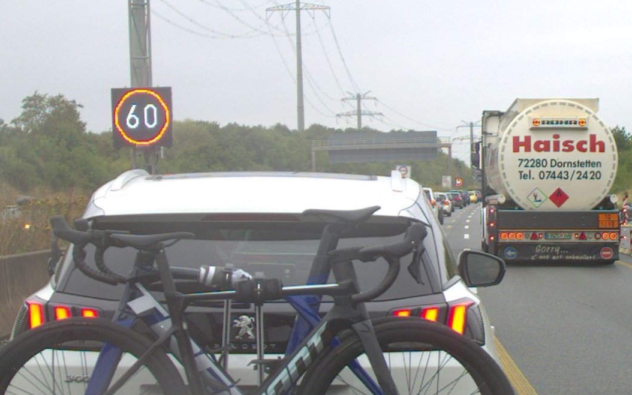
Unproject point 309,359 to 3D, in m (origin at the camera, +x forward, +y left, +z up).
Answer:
(6.28, 0.02, -0.49)

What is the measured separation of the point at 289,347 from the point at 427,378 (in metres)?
0.46

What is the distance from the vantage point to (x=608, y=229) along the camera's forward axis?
40228mm

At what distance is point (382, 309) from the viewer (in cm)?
609

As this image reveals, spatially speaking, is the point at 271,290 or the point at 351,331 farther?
the point at 271,290

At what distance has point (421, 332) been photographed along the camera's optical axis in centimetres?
683

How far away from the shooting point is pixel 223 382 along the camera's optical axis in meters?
6.33

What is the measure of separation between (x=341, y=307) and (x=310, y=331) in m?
0.20

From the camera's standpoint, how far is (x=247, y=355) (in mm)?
6581

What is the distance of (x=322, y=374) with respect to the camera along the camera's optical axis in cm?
601

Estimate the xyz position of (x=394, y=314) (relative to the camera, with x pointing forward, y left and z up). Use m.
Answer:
(6.40, -0.25, -0.36)

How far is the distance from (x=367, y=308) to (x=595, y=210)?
34.5 meters

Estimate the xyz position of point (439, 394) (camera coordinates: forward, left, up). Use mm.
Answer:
(6729, -407, -641)

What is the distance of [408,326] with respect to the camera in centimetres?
664

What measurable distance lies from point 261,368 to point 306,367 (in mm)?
558

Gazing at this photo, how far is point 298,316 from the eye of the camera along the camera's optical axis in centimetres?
620

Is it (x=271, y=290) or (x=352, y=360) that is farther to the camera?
(x=271, y=290)

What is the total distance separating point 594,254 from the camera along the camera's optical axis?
4032 centimetres

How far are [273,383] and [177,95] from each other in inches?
1264

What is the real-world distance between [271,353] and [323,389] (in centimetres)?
23
